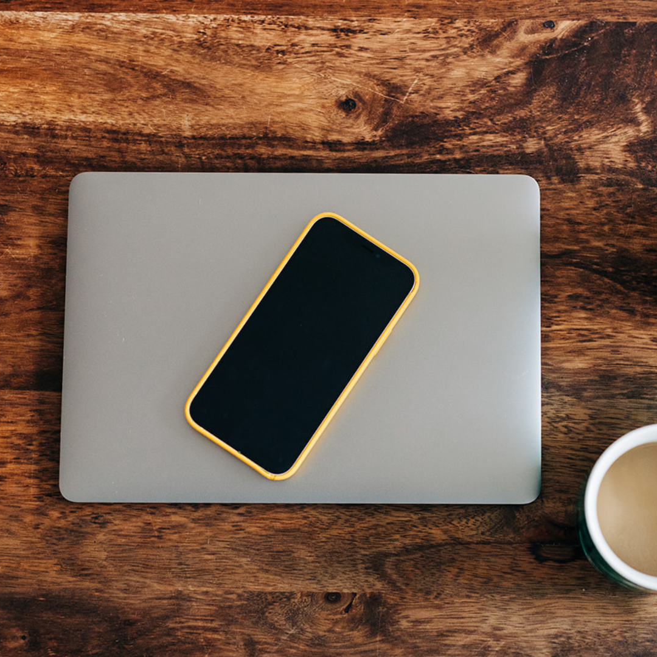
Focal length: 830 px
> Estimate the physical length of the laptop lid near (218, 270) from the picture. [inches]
11.8 in
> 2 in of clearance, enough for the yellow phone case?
no
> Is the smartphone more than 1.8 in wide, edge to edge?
yes
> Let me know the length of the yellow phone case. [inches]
6.3 in
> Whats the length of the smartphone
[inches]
6.4 in
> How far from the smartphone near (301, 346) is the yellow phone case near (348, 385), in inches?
1.5 in
